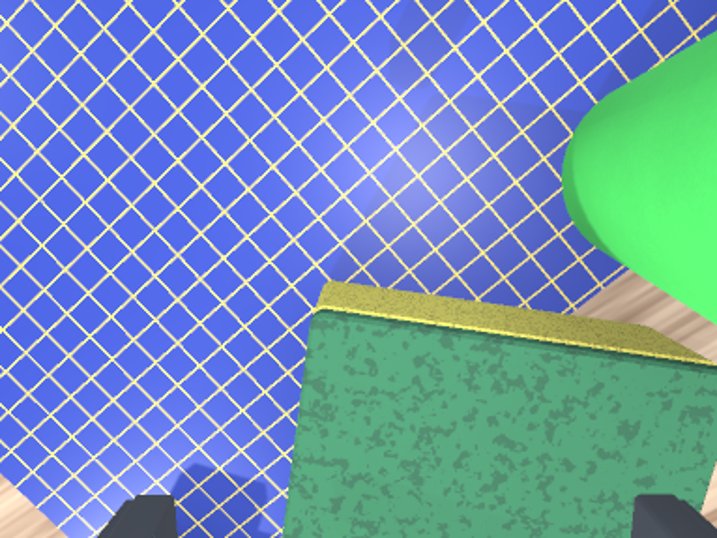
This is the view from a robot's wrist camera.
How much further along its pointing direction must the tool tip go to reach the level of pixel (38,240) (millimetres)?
Roughly 72 mm ahead of the tips.

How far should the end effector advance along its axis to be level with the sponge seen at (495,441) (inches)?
1.1 in.

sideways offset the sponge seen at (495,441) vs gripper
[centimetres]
From here, 2.7 cm right.

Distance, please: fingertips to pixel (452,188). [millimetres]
98 mm, roughly.

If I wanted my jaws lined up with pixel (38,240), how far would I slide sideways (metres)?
Just about 0.116 m left.

